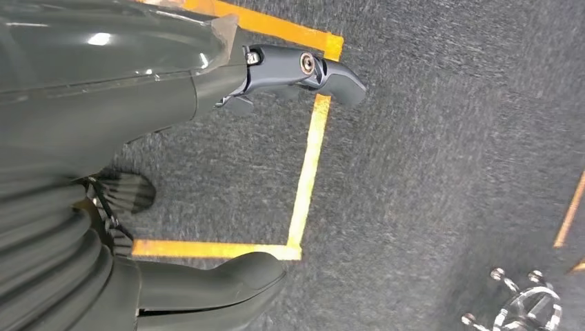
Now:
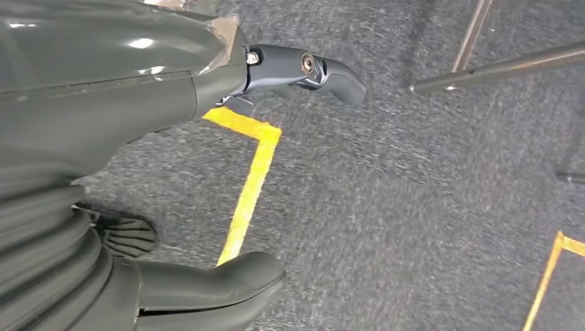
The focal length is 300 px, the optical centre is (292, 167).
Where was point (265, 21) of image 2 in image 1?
out of view
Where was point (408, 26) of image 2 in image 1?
out of view
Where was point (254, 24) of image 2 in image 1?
out of view
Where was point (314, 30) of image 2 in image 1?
out of view
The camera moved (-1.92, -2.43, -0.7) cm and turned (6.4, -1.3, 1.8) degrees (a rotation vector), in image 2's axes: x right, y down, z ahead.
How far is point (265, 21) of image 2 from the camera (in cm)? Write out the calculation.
In image 1: out of view, so can't triangulate
Depth ≈ 62.9 cm
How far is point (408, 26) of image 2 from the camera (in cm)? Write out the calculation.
In image 1: out of view, so can't triangulate
Depth ≈ 72.2 cm
